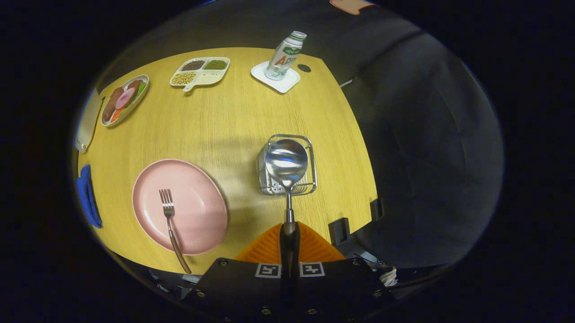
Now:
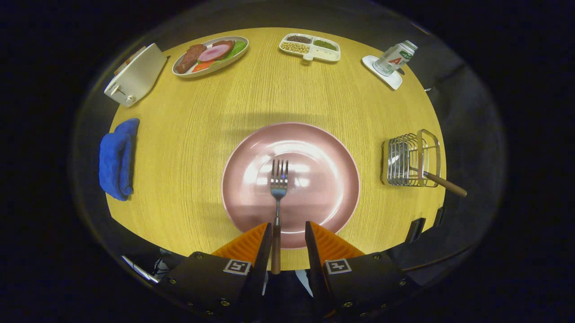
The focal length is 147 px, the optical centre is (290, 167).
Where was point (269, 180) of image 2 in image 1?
[161, 207]
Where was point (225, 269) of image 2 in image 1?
on the gripper
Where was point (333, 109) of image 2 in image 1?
[203, 135]
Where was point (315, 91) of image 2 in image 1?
[190, 121]
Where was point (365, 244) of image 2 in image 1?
hidden
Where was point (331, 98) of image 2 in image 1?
[203, 124]
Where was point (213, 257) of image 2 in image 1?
on the gripper
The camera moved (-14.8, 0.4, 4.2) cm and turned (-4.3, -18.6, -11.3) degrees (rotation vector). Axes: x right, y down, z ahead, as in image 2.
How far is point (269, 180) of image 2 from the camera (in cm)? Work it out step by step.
In image 1: (161, 207)
Lens distortion: too large to triangulate
Depth ≈ 21.3 cm
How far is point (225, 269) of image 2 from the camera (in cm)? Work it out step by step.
In image 1: it moves with the camera, so can't triangulate
Depth ≈ 5.6 cm
